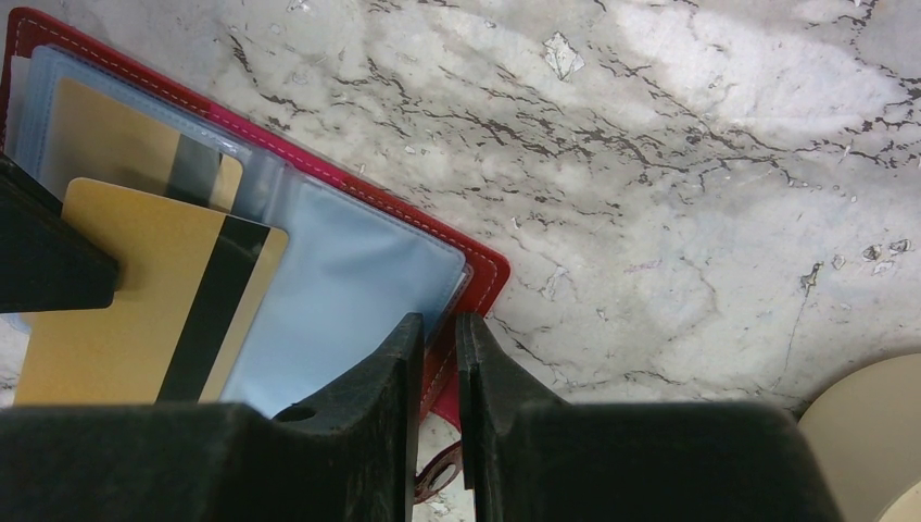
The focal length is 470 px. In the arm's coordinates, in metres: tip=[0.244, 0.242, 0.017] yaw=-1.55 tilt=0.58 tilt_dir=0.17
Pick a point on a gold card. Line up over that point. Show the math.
Gold card: at (148, 350)
Where the gripper would land: (442, 320)
Error right in the picture ≈ -0.090 m
Error up in the picture ≈ -0.006 m
Picture right, in the arm's axes = (cos(yaw), sin(yaw)) = (cos(-1.55), sin(-1.55)) = (0.021, -1.000)
Picture up, in the arm's axes = (-sin(yaw), cos(yaw)) = (1.000, 0.021)
Move = error right × picture right + error up × picture up = -0.090 × (0.021, -1.000) + (-0.006) × (1.000, 0.021) = (-0.008, 0.090) m
Target = tip + move = (0.244, 0.242) + (-0.008, 0.090) = (0.236, 0.332) m
Length of the move = √((-0.008)² + 0.090²) = 0.090 m
Lined up before the move (within 0.02 m)? 0.090 ≥ 0.02, so no
